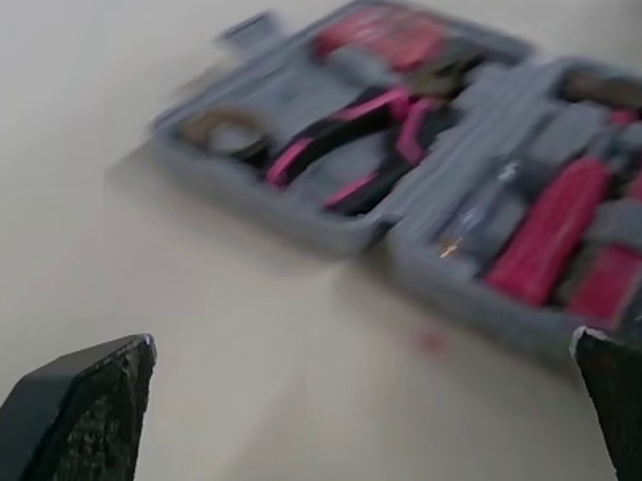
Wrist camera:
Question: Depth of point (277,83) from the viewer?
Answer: About 309 millimeters

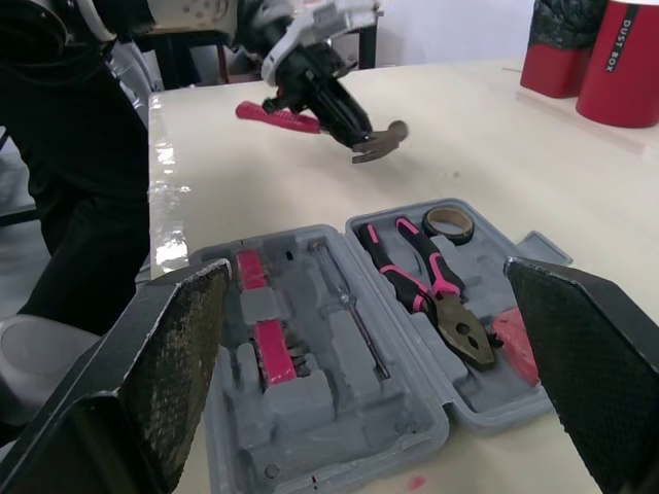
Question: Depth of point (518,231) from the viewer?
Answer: About 357 millimeters

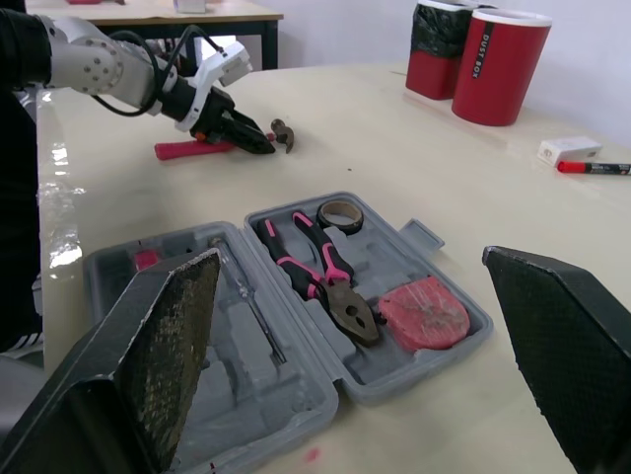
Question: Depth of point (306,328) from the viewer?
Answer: About 254 millimeters

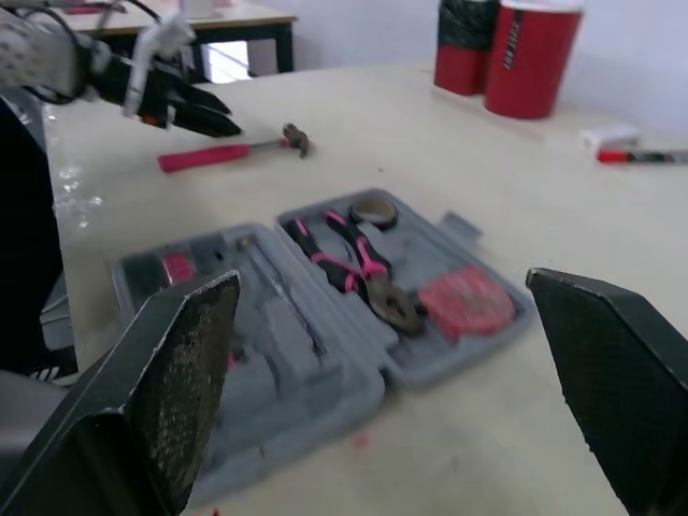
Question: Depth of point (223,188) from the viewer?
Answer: About 437 millimeters

